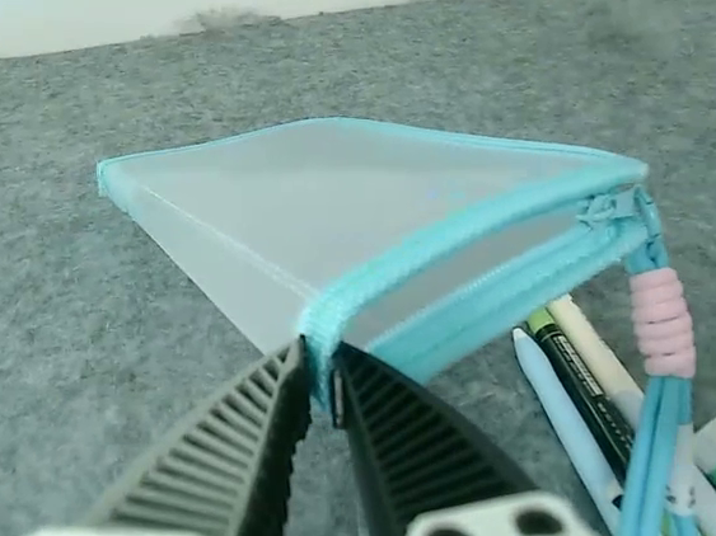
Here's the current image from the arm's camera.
Input: Are the camera and point [468, 93] separated by more than 18 in?
(1) No (2) Yes
Output: 1
Input: Is point [461, 286] or is point [193, 136] the farther one from the camera?
(1) point [461, 286] (2) point [193, 136]
Output: 2
Input: Check whether the distance from the camera to point [396, 509] is below 8 in.
(1) No (2) Yes
Output: 2
Input: What is the depth value of point [640, 19]?
(1) 5.7 in (2) 8.2 in (3) 11.8 in (4) 17.1 in
Output: 4
Input: What is the Euclidean distance between point [461, 286] and point [580, 6]?
(1) 10.7 in (2) 7.3 in (3) 15.8 in
Output: 3
Input: Not the pixel distance, the real one: how far is point [193, 136] from point [640, 19]?
(1) 23.1 in (2) 39.6 in (3) 7.9 in (4) 13.5 in
Output: 4
Input: In the actual world, point [396, 509] is how far from point [468, 93]?
(1) 13.0 in (2) 20.0 in
Output: 1
Input: depth from camera for point [580, 6]
(1) 79.2 in (2) 37.3 in (3) 17.5 in
Output: 3
